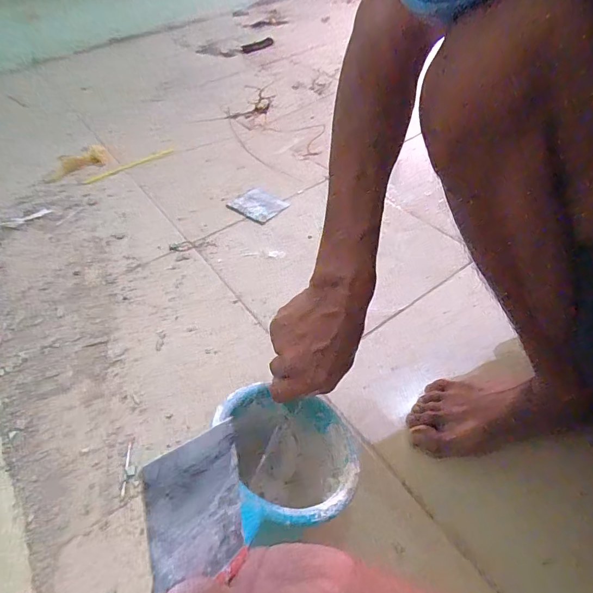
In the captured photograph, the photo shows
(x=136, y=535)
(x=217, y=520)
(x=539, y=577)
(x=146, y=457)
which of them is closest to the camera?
(x=217, y=520)

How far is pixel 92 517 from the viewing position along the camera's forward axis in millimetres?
455

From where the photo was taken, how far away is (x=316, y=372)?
33.9cm

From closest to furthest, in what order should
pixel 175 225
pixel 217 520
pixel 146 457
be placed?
pixel 217 520 → pixel 146 457 → pixel 175 225

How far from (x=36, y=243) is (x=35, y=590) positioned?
659mm

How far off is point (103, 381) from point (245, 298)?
256 millimetres

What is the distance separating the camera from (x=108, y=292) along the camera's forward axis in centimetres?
71.0

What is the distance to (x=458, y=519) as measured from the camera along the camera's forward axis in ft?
1.402

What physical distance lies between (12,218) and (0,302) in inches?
10.88

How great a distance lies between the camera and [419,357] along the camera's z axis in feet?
1.890

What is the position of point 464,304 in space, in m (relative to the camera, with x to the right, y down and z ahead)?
(0.274, 0.014, 0.629)

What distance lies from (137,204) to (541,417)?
2.888 feet

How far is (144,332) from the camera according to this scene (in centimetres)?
64.1

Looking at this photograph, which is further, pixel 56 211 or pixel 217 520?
pixel 56 211

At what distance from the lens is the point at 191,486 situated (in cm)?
23.8

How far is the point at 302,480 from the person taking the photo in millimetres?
445

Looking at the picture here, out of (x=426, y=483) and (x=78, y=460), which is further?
(x=78, y=460)

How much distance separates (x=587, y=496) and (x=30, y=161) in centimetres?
170.1

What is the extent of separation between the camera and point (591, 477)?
1.316 feet

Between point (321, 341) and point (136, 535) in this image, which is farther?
point (136, 535)

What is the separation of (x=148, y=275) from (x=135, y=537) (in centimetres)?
44.6

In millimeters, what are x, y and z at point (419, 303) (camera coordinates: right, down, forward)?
(203, 12, 638)

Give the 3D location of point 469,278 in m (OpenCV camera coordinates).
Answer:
(0.296, -0.031, 0.662)
